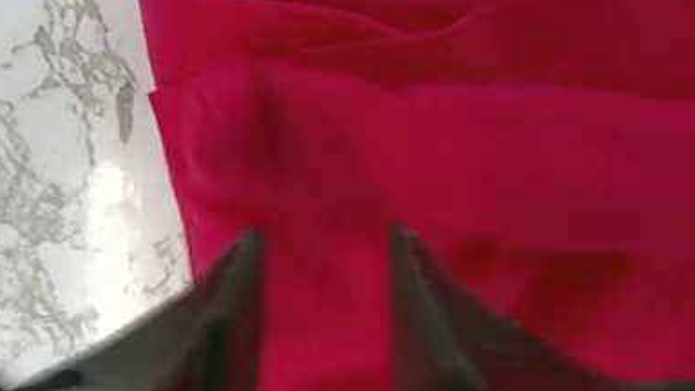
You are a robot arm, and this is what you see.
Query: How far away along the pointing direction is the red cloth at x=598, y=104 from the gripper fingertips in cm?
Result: 5.5 cm
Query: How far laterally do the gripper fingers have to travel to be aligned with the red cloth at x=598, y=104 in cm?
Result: right: 7.5 cm
